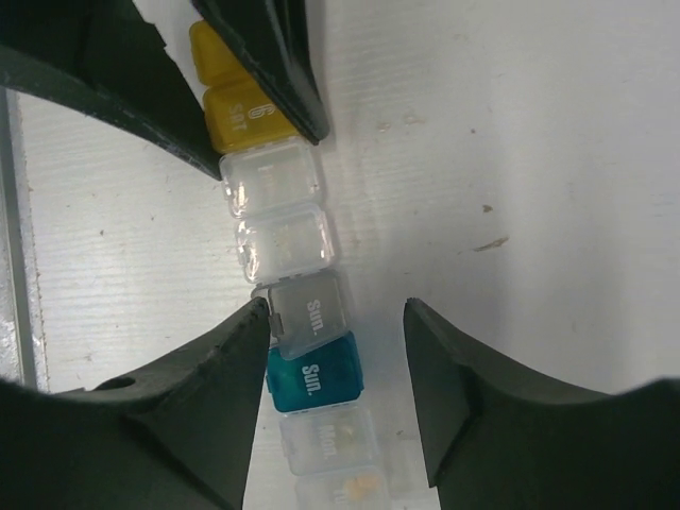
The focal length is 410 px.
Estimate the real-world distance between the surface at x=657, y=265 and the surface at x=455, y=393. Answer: 14.8cm
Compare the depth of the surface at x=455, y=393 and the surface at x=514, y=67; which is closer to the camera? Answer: the surface at x=455, y=393
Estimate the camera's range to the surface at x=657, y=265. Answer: 17.7cm
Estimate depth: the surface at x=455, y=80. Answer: 18.6cm
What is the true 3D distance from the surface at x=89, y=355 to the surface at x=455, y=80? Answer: 22.7cm
